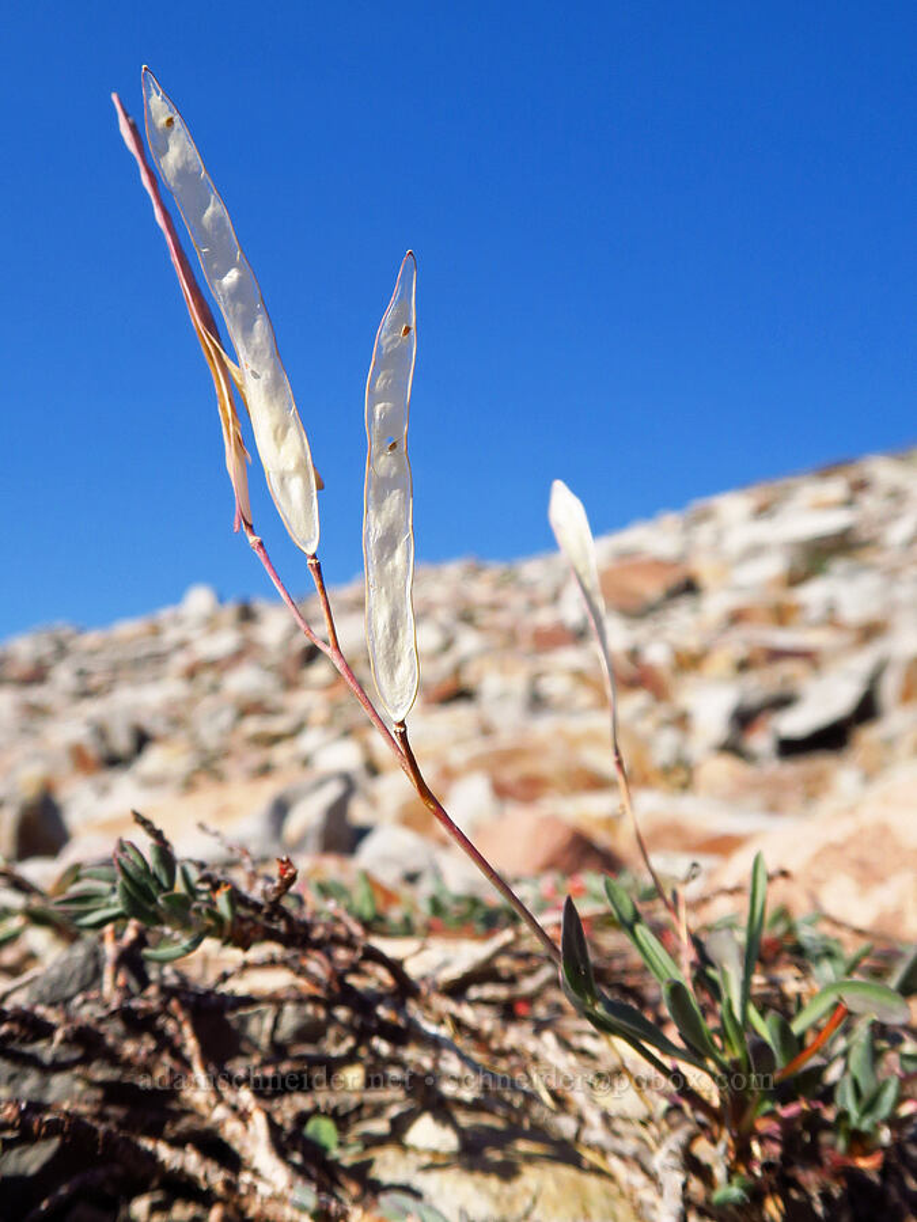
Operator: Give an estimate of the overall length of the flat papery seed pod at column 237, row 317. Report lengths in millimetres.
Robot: About 31 mm
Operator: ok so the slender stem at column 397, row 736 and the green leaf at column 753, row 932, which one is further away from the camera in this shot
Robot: The green leaf
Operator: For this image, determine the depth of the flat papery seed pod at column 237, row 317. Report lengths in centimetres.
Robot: About 7.3 cm
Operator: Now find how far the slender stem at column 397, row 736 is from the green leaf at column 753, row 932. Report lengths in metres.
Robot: About 0.042 m
